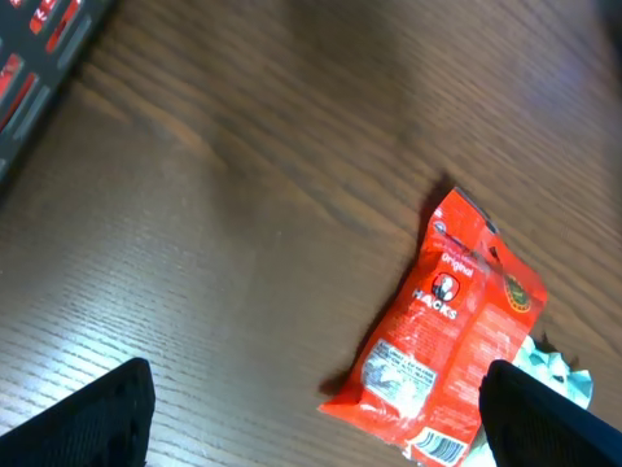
Drag the barcode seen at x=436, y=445 horizontally toward the nearest side edge of the frame. Which of its sides is at the front, left or right?
A. left
B. right
B.
If air were blown at the barcode from the photo's middle outward, which way would the barcode be pushed, left or right?
A. right
B. left
A.
